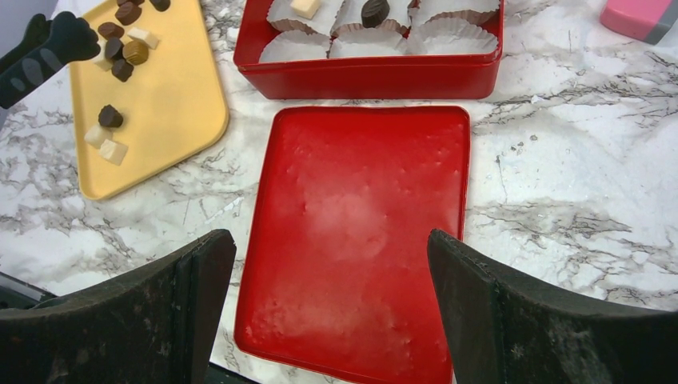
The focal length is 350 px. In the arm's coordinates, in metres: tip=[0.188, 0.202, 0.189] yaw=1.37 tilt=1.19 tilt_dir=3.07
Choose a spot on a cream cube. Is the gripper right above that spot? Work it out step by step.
Cream cube: pixel (113, 150)
Going straight down, the gripper lands at: (395, 269)
Offset right in the image ≈ -0.337 m
Offset up in the image ≈ 0.153 m
Image right, in the arm's axes = (cos(yaw), sin(yaw)) = (cos(1.37), sin(1.37)) = (0.199, 0.980)
Image up, in the arm's axes = (-sin(yaw), cos(yaw)) = (-0.980, 0.199)
Move = offset right * image right + offset up * image up = -0.337 * (0.199, 0.980) + 0.153 * (-0.980, 0.199) = (-0.217, -0.300) m
Target = tip + move = (0.188, 0.202) + (-0.217, -0.300) = (-0.029, -0.098) m
Distance to move = sqrt((-0.217)^2 + (-0.300)^2) = 0.370 m
Lined up (within 0.02 m)? 0.370 >= 0.02, so no
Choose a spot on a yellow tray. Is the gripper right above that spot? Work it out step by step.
Yellow tray: pixel (170, 100)
Going straight down, the gripper lands at: (395, 269)
Offset right in the image ≈ -0.272 m
Offset up in the image ≈ 0.217 m
Image right, in the arm's axes = (cos(yaw), sin(yaw)) = (cos(1.37), sin(1.37)) = (0.199, 0.980)
Image up, in the arm's axes = (-sin(yaw), cos(yaw)) = (-0.980, 0.199)
Move = offset right * image right + offset up * image up = -0.272 * (0.199, 0.980) + 0.217 * (-0.980, 0.199) = (-0.267, -0.223) m
Target = tip + move = (0.188, 0.202) + (-0.267, -0.223) = (-0.079, -0.021) m
Distance to move = sqrt((-0.267)^2 + (-0.223)^2) = 0.348 m
Lined up (within 0.02 m)? 0.348 >= 0.02, so no
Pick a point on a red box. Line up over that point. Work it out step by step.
Red box: pixel (405, 76)
Going straight down, the gripper lands at: (395, 269)
Offset right in the image ≈ 0.026 m
Offset up in the image ≈ 0.162 m
Image right, in the arm's axes = (cos(yaw), sin(yaw)) = (cos(1.37), sin(1.37)) = (0.199, 0.980)
Image up, in the arm's axes = (-sin(yaw), cos(yaw)) = (-0.980, 0.199)
Move = offset right * image right + offset up * image up = 0.026 * (0.199, 0.980) + 0.162 * (-0.980, 0.199) = (-0.154, 0.058) m
Target = tip + move = (0.188, 0.202) + (-0.154, 0.058) = (0.034, 0.260) m
Distance to move = sqrt((-0.154)^2 + 0.058^2) = 0.165 m
Already lined up (within 0.02 m)? 0.165 >= 0.02, so no
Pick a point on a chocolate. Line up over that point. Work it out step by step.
Chocolate: pixel (111, 119)
Going straight down, the gripper lands at: (395, 269)
Offset right in the image ≈ -0.344 m
Offset up in the image ≈ 0.193 m
Image right, in the arm's axes = (cos(yaw), sin(yaw)) = (cos(1.37), sin(1.37)) = (0.199, 0.980)
Image up, in the arm's axes = (-sin(yaw), cos(yaw)) = (-0.980, 0.199)
Move = offset right * image right + offset up * image up = -0.344 * (0.199, 0.980) + 0.193 * (-0.980, 0.199) = (-0.258, -0.299) m
Target = tip + move = (0.188, 0.202) + (-0.258, -0.299) = (-0.070, -0.097) m
Distance to move = sqrt((-0.258)^2 + (-0.299)^2) = 0.395 m
Already lined up (within 0.02 m)? 0.395 >= 0.02, so no
